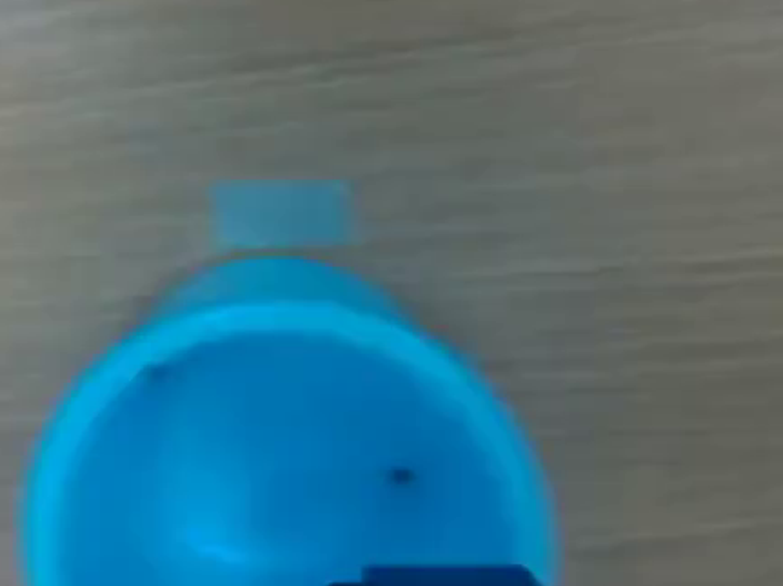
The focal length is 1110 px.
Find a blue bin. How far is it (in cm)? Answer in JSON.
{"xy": [278, 439], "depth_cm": 27.9}
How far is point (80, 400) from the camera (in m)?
0.203
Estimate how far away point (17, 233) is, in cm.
27.4
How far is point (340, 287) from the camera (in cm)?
24.5
